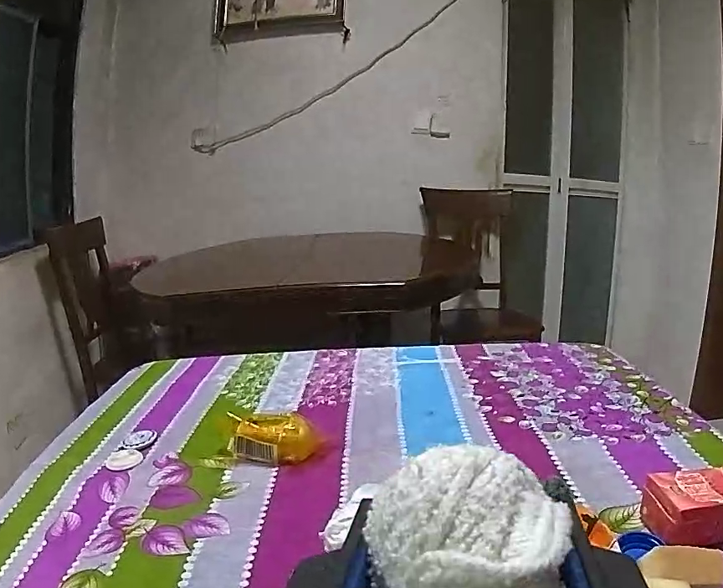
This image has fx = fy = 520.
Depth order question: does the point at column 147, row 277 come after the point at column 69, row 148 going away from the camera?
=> no
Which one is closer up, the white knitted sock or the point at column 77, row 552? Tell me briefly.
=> It's the white knitted sock.
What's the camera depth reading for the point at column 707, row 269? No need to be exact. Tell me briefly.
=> Around 6 ft.
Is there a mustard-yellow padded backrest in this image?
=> no
